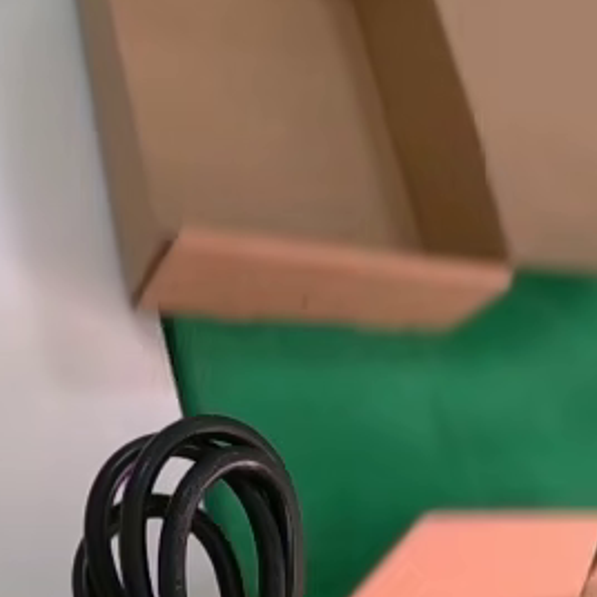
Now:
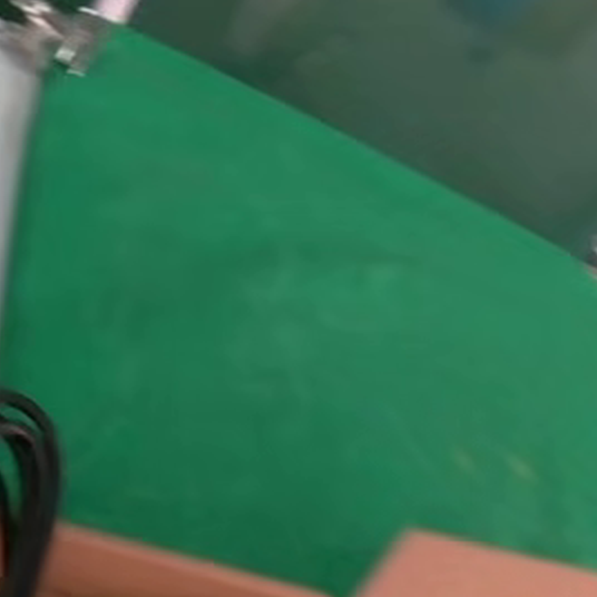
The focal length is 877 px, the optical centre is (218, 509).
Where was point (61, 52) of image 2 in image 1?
out of view
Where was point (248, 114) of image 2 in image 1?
out of view
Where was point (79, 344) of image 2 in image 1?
out of view
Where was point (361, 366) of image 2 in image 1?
out of view
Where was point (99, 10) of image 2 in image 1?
out of view
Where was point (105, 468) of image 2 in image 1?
out of view
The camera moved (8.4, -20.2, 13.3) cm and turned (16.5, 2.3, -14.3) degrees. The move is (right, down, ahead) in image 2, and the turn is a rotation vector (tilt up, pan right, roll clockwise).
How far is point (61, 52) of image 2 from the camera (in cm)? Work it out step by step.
Match in image 1: out of view, so can't triangulate
Depth ≈ 60.3 cm
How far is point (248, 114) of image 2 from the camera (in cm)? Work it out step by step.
Match in image 1: out of view, so can't triangulate
Depth ≈ 68.9 cm
